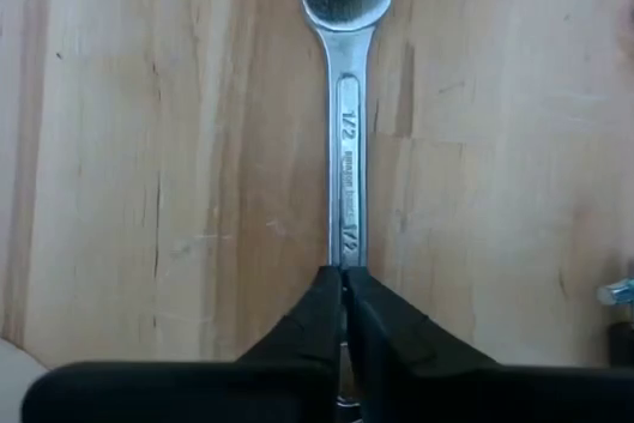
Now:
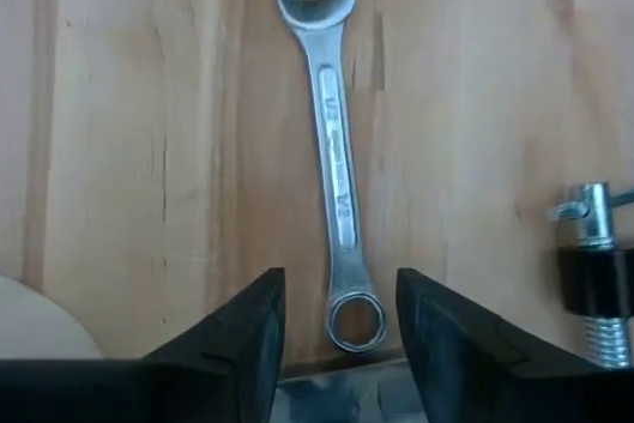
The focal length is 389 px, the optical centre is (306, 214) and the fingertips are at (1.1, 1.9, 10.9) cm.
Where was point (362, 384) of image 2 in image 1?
out of view
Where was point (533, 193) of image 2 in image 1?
[583, 268]
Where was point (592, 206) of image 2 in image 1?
out of view
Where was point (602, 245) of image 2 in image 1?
out of view
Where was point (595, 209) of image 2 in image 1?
out of view
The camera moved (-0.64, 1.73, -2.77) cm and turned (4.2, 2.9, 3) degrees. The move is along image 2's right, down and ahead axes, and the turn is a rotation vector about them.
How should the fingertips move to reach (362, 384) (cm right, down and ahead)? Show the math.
In image 1: out of view, so can't triangulate
Depth ~ 11.9 cm
Right of the camera = (x - centre x) * depth / focal length = (362 - 306) * 11.9 / 389 = 1.7 cm
Down from the camera = (y - centre y) * depth / focal length = (384 - 214) * 11.9 / 389 = 5.2 cm
Offset = (right, down, depth) - fingertips = (1.7, 5.2, 11.9) - (1.1, 1.9, 10.9) = (0.6, 3.3, 1.0) cm
Between the fingers? no
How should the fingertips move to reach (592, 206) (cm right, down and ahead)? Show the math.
In image 1: out of view, so can't triangulate
Depth ~ 12.3 cm
Right of the camera ~ 9.2 cm
Down from the camera ~ -0.3 cm
Offset = (right, down, depth) - fingertips = (9.2, -0.3, 12.3) - (1.1, 1.9, 10.9) = (8.1, -2.2, 1.4) cm
Between the fingers? no
